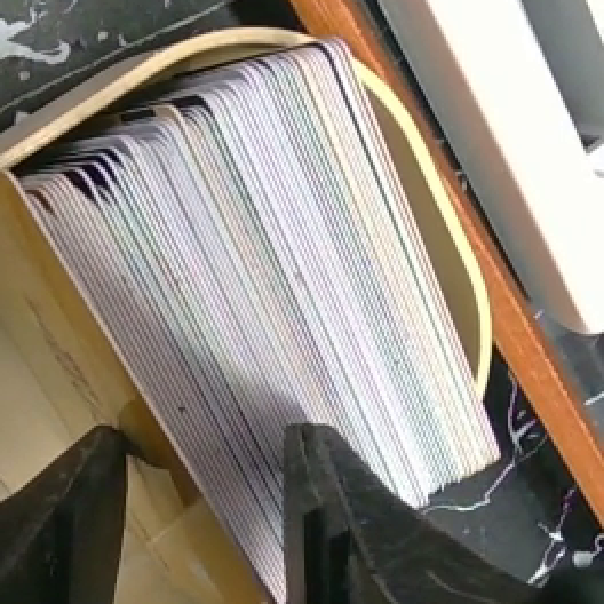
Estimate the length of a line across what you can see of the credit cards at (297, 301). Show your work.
Real size ≈ 5.4 cm
Edge pixels: (144, 394), (418, 228)
Size in the image = √((418 - 144)² + (394 - 228)²) = 320 px
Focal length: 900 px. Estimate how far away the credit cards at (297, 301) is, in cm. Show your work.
Depth = focal length × real size / size in the image = 900 × 5.4 / 320 = 15.2 cm
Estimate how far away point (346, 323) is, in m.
0.151
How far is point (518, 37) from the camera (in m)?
0.187
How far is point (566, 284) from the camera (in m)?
0.211
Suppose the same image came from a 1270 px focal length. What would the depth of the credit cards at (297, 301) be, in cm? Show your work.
Depth = focal length × real size / size in the image = 1270 × 5.4 / 320 = 21.4 cm
